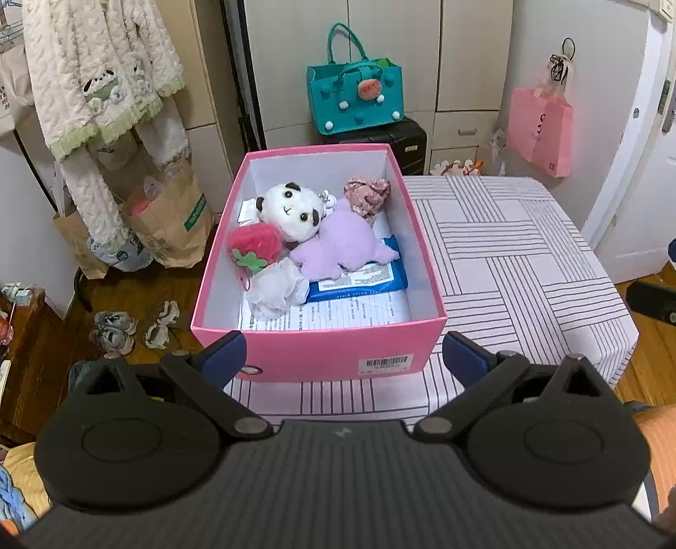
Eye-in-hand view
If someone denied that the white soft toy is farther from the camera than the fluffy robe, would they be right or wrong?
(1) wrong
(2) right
2
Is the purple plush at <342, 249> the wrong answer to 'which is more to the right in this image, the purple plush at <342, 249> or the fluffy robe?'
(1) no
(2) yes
1
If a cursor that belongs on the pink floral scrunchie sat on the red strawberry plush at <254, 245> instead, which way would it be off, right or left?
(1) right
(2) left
2
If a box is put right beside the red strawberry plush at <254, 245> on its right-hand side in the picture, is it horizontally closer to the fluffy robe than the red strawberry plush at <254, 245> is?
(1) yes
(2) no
2
